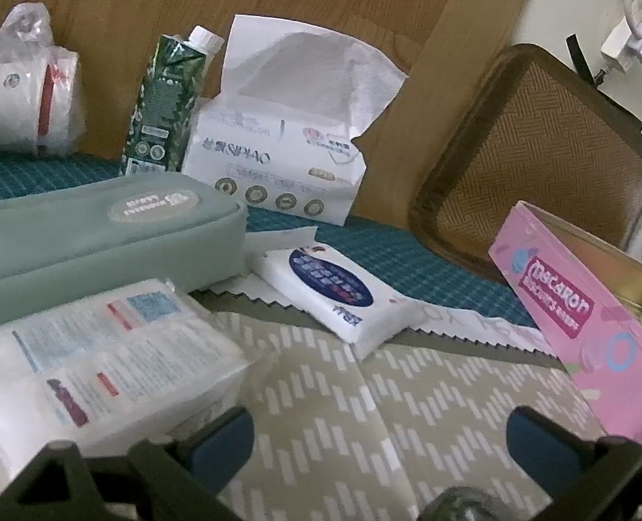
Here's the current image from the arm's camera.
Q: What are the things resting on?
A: A wooden table partly covered by teal and patterned beige mats
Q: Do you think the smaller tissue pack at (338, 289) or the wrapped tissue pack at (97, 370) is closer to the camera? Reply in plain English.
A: The wrapped tissue pack is nearer.
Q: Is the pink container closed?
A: No, it's open.
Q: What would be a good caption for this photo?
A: A gripper reaches toward tissue packs, a soft green case, a carton and a pink box on a cluttered table.
